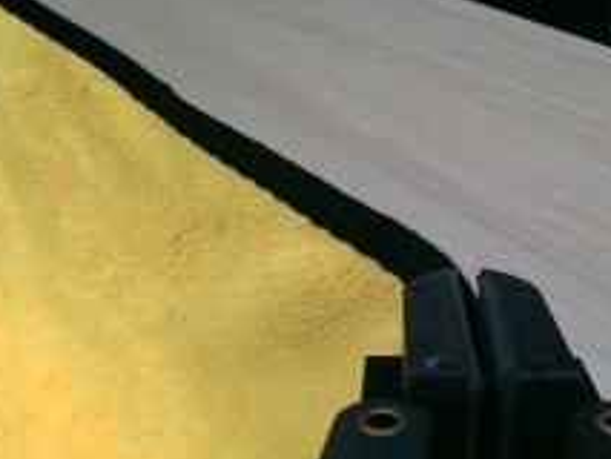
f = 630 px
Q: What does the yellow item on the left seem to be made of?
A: It seems to be made of a soft, fluffy fabric, like microfiber.
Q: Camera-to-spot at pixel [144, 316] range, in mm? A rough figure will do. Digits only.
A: 232
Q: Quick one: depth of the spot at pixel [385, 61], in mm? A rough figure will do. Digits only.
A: 417
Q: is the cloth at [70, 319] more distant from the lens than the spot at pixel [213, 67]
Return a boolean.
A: False
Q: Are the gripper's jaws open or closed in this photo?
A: Closed or nearly closed
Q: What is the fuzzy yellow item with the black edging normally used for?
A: Wiping, cleaning or drying surfaces
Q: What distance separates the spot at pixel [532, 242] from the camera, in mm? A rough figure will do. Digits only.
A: 281
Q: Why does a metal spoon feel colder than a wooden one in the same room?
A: Metal conducts heat away from your hand faster than wood does.
